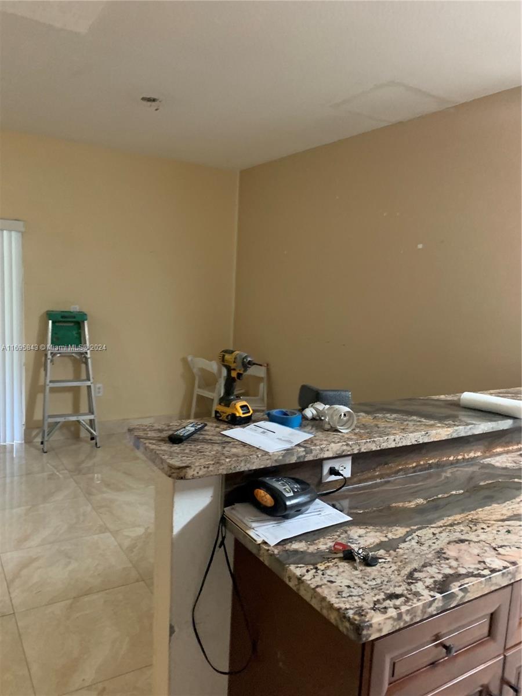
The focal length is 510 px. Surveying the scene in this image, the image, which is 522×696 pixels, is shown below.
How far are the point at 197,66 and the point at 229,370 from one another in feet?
5.87

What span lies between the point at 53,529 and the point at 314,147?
3.14 meters

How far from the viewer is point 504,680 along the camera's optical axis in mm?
1194

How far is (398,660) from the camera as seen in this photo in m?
0.99

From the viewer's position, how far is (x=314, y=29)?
6.92 feet

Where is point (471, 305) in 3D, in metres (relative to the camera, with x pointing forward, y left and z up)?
(2.80, -1.16, 0.23)

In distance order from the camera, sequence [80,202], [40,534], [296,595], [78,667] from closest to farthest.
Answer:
[296,595] < [78,667] < [40,534] < [80,202]

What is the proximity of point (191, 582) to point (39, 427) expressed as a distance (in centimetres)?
343

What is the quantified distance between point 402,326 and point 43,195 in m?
2.95

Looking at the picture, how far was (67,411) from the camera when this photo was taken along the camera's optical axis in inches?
171

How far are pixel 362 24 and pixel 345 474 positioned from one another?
5.83ft

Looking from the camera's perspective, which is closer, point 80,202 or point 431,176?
point 431,176

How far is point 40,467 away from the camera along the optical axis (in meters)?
3.67

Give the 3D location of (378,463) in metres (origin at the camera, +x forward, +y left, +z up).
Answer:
(1.56, -0.36, -0.35)

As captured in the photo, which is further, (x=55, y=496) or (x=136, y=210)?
(x=136, y=210)

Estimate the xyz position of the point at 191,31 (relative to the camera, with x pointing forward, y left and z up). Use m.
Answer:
(2.15, 0.29, 1.34)

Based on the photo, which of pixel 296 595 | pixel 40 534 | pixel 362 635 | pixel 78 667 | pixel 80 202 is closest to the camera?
pixel 362 635

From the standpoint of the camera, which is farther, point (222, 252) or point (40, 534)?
point (222, 252)

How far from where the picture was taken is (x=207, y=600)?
1322 mm

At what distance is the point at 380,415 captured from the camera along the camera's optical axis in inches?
67.4

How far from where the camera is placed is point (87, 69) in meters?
2.59

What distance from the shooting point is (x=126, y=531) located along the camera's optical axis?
2811 mm

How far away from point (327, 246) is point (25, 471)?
271 centimetres
